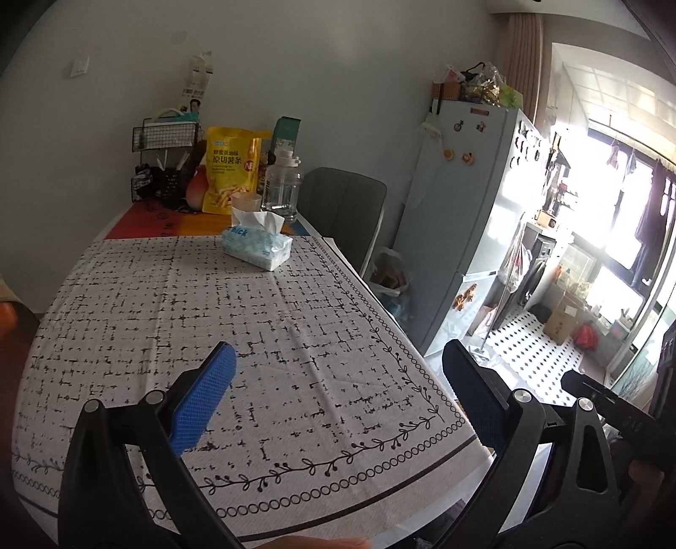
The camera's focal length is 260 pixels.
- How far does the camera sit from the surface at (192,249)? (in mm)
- Roughly 542 mm.
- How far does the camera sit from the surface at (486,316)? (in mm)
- Roughly 1647 mm.
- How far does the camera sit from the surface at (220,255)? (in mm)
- Roughly 552 mm.
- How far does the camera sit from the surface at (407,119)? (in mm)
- Roughly 1184 mm.
